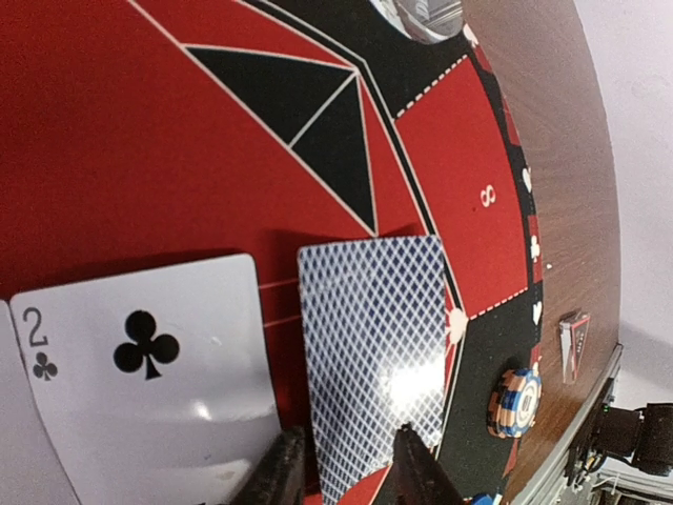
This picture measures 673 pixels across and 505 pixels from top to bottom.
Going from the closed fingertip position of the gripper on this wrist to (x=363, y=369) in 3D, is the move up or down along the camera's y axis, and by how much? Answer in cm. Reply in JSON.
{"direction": "up", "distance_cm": 2.0}

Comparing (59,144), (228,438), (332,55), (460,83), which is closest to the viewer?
(59,144)

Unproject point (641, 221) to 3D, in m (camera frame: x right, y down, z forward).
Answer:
(0.478, -0.067, 0.434)

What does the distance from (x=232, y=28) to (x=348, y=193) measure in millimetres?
61

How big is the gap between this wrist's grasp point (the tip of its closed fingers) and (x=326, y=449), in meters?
0.008

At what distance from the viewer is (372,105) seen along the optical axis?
114mm

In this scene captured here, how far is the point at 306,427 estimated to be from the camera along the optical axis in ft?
0.322

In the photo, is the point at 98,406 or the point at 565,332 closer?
the point at 98,406

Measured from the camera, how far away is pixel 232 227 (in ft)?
0.280

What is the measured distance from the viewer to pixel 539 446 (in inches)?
9.30

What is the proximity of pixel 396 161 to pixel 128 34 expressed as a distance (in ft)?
0.310

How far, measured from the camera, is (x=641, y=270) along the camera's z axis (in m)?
0.435

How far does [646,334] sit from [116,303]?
2.250ft

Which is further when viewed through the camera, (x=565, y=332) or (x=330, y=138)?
(x=565, y=332)

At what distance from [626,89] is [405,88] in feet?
1.937

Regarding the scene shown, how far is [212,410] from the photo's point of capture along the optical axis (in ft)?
0.257

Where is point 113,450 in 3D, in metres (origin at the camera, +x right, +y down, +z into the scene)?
(-0.055, 0.044, 0.062)

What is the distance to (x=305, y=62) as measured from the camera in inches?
3.82

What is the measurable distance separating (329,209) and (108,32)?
0.080m

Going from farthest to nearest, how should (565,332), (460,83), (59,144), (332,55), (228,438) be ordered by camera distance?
(565,332) → (460,83) → (332,55) → (228,438) → (59,144)

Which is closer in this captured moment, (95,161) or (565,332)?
(95,161)

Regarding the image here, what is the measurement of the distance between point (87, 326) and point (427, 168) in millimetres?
122

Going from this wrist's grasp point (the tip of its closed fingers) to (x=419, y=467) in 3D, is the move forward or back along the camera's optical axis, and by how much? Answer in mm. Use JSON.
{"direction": "back", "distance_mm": 24}

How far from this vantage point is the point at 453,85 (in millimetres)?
145

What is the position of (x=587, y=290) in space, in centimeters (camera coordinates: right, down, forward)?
(23.9, 2.8, 29.6)

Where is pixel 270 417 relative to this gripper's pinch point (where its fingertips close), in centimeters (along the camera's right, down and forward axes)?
(-2.2, -1.0, -0.4)

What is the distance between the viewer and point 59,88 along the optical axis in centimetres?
5.6
